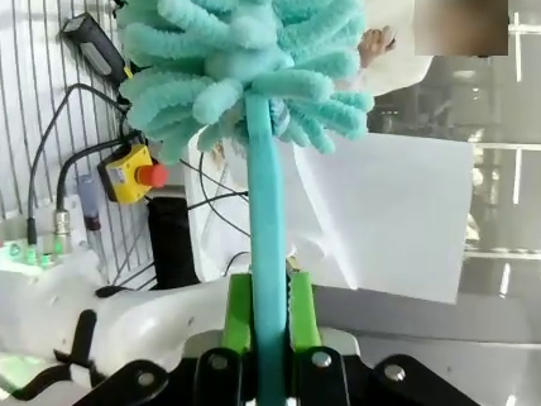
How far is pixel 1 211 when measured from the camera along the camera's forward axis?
0.534 m

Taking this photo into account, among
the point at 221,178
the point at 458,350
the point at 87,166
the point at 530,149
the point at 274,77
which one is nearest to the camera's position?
the point at 274,77

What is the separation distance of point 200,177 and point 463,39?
97.9cm

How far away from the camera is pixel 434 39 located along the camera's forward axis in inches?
51.53

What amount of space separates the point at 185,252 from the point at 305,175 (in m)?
0.315

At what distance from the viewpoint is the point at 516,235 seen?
236.1 cm

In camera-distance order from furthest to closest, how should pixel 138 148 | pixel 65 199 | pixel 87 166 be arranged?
pixel 138 148, pixel 87 166, pixel 65 199

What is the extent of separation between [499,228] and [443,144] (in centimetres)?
216.8

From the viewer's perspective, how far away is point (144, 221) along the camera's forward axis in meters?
0.828

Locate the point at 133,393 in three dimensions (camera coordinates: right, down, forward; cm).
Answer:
(-2.8, 4.1, 8.8)

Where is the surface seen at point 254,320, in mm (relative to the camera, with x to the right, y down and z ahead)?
(-4, 33, 124)

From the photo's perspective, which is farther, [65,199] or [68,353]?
[65,199]

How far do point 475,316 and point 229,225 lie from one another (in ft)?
7.448

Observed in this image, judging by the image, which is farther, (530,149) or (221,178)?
(530,149)

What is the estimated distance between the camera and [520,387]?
2.499 metres

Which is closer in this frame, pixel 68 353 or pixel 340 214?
pixel 68 353

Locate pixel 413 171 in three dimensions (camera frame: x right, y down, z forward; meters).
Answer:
(0.195, -0.041, 0.601)

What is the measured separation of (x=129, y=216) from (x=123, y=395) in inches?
28.51

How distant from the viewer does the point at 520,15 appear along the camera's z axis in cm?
205.1

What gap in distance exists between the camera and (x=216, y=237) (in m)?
0.847

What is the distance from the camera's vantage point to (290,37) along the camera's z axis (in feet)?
0.396

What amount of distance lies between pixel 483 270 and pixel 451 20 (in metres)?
1.685

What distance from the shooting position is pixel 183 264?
34.92 inches
